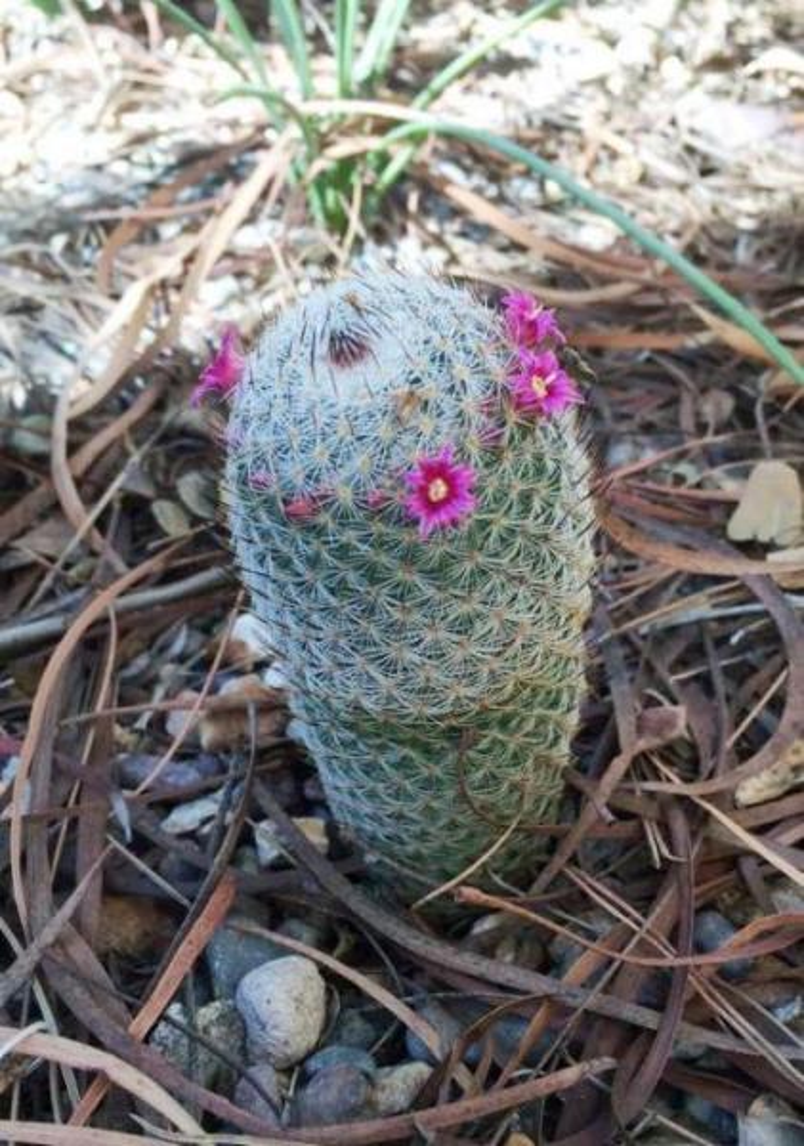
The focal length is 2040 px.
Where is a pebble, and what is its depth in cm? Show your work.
Pixel: (283, 1009)
Opposite edges: (277, 1066), (287, 955)
Span in pixels = sqrt((287 - 277)^2 + (1066 - 955)^2) = 111 px
Actual span ≈ 2.3 cm
Distance from the camera = focal length * actual span / span in pixels = 2040 * 2.3 / 111 = 42.3 cm
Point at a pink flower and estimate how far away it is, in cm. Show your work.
Pixel: (440, 491)
Opposite edges: (426, 537), (451, 447)
Span in pixels = sqrt((451 - 426)^2 + (537 - 447)^2) = 93 px
Actual span ≈ 1.7 cm
Distance from the camera = focal length * actual span / span in pixels = 2040 * 1.7 / 93 = 37.3 cm
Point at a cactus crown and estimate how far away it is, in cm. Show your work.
Pixel: (417, 552)
Opposite edges: (382, 272), (457, 868)
Span in pixels = sqrt((457 - 382)^2 + (868 - 272)^2) = 601 px
Actual span ≈ 11.2 cm
Distance from the camera = focal length * actual span / span in pixels = 2040 * 11.2 / 601 = 38.0 cm
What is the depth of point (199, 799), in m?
0.471
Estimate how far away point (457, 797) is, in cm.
41.5
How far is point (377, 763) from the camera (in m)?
0.408
